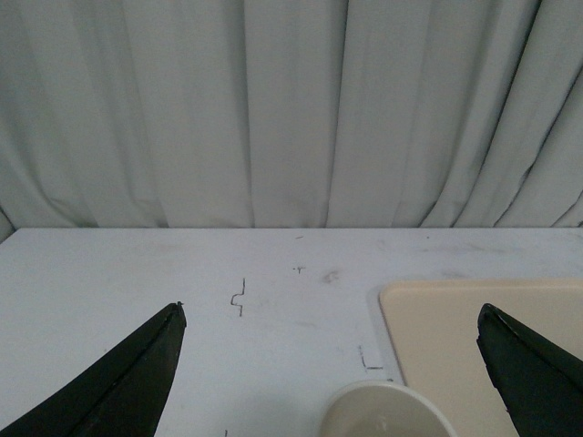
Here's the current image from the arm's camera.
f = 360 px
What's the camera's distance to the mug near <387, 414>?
Close to 0.277 m.

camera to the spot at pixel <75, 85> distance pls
Roughly 0.451 m from the viewpoint.

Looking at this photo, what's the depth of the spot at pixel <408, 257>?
Depth: 0.550 m.

